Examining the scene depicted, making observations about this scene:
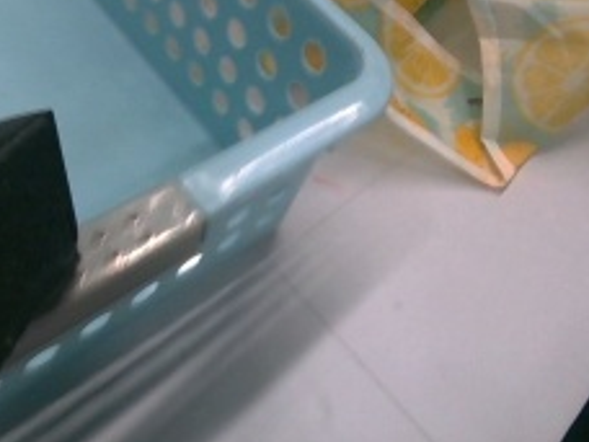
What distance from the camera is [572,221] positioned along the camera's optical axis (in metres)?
0.237

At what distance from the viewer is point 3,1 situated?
225 mm

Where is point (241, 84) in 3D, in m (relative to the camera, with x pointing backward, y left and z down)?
(-0.185, 0.017, -0.046)

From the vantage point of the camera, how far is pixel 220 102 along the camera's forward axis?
0.658 feet

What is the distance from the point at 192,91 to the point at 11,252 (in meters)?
0.148

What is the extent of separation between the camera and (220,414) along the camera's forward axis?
0.553 ft

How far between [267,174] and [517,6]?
0.539ft

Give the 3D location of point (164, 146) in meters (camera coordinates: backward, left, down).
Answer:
(-0.206, 0.048, -0.028)

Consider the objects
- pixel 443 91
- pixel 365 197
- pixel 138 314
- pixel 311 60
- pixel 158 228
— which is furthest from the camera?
pixel 443 91

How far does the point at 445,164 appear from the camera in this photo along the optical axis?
239 mm

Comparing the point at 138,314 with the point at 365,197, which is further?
the point at 365,197

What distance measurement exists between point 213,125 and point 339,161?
5.3cm

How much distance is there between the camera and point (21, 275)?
75mm

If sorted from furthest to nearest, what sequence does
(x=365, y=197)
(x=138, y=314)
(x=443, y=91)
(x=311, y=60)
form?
1. (x=443, y=91)
2. (x=365, y=197)
3. (x=138, y=314)
4. (x=311, y=60)

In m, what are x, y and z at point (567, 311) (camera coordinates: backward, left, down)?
(-0.213, -0.104, 0.034)

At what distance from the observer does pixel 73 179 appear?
0.191 meters

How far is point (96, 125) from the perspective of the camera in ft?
0.673

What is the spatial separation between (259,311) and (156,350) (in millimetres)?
35

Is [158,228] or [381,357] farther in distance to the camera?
[381,357]

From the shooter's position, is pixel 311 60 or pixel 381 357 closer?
pixel 311 60

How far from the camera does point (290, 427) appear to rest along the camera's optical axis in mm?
171

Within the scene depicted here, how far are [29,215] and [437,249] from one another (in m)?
0.166

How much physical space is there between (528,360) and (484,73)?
115mm
